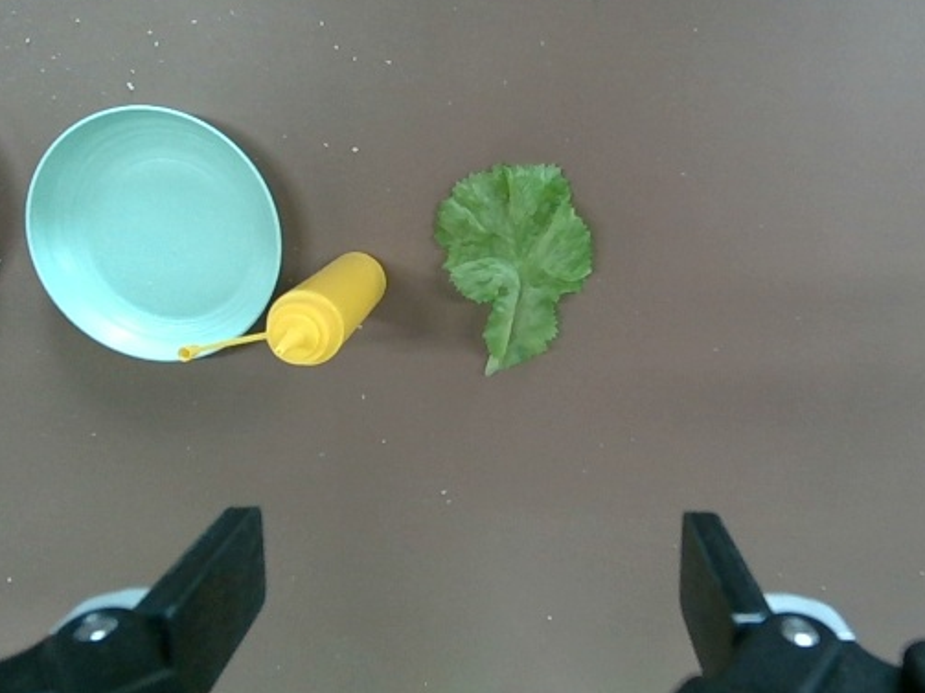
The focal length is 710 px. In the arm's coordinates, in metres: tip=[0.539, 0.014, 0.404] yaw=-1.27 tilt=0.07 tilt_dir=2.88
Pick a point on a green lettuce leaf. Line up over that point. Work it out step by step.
Green lettuce leaf: pixel (512, 234)
Where the gripper would land: (526, 259)
Error right in the picture ≈ -0.011 m
Error up in the picture ≈ 0.019 m
Picture right, in the arm's axes = (cos(yaw), sin(yaw)) = (cos(-1.27), sin(-1.27)) = (0.296, -0.955)
Picture up, in the arm's axes = (-sin(yaw), cos(yaw)) = (0.955, 0.296)
Move = error right * picture right + error up * picture up = -0.011 * (0.296, -0.955) + 0.019 * (0.955, 0.296) = (0.015, 0.016) m
Target = tip + move = (0.539, 0.014) + (0.015, 0.016) = (0.554, 0.030) m
Length of the move = sqrt(0.015^2 + 0.016^2) = 0.022 m
Lined up already (within 0.02 m)? 0.022 >= 0.02, so no
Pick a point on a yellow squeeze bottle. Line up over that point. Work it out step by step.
Yellow squeeze bottle: pixel (311, 320)
Where the gripper would land: (526, 259)
Error right in the picture ≈ -0.123 m
Error up in the picture ≈ -0.014 m
Picture right, in the arm's axes = (cos(yaw), sin(yaw)) = (cos(-1.27), sin(-1.27)) = (0.296, -0.955)
Picture up, in the arm's axes = (-sin(yaw), cos(yaw)) = (0.955, 0.296)
Move = error right * picture right + error up * picture up = -0.123 * (0.296, -0.955) + (-0.014) * (0.955, 0.296) = (-0.050, 0.113) m
Target = tip + move = (0.539, 0.014) + (-0.050, 0.113) = (0.489, 0.127) m
Length of the move = sqrt((-0.050)^2 + 0.113^2) = 0.124 m
Lined up already (within 0.02 m)? 0.124 >= 0.02, so no
